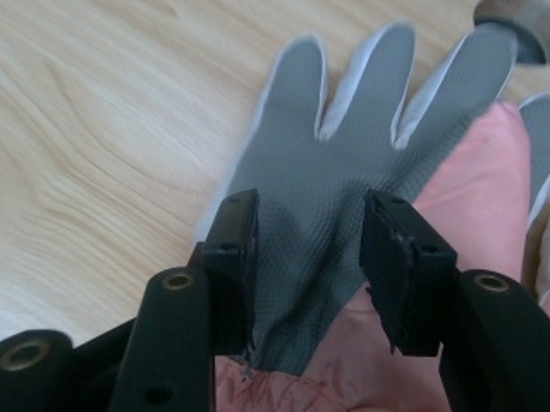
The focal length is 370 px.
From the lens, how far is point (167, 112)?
0.16m

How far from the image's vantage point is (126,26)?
0.575ft

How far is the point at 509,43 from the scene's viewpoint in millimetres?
140

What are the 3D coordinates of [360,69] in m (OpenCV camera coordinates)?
(0.032, -0.051, 0.140)

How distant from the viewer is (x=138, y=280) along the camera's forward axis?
0.447ft

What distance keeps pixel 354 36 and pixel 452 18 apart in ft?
0.18

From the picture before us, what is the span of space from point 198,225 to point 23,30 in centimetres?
12.8

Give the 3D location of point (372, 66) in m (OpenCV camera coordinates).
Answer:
(0.036, -0.052, 0.139)

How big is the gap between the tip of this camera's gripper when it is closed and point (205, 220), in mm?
47

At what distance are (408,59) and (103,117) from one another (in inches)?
4.98

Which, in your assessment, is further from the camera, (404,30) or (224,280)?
(404,30)

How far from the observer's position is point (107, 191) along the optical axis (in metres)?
0.15

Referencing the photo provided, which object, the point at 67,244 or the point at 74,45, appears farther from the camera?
the point at 74,45

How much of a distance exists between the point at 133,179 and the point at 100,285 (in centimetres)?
4.3

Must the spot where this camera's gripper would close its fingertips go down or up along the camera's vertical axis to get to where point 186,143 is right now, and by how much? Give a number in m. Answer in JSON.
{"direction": "up", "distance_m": 0.035}

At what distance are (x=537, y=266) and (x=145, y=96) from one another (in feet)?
0.58

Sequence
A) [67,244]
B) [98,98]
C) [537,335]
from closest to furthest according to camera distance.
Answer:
[537,335]
[67,244]
[98,98]

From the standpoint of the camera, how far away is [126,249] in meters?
0.14

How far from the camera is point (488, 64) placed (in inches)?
5.32

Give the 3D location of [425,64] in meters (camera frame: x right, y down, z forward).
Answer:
(0.072, -0.068, 0.178)

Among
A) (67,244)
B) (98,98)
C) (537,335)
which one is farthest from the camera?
(98,98)

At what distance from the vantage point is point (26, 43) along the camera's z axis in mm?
169

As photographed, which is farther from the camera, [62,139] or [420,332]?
[62,139]

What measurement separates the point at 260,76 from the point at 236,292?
123mm

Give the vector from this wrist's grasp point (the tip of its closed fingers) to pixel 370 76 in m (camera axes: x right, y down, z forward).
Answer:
(0.027, -0.057, 0.026)

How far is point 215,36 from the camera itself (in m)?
0.18

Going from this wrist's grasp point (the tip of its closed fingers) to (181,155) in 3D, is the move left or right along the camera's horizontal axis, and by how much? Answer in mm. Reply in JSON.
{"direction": "left", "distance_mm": 47}
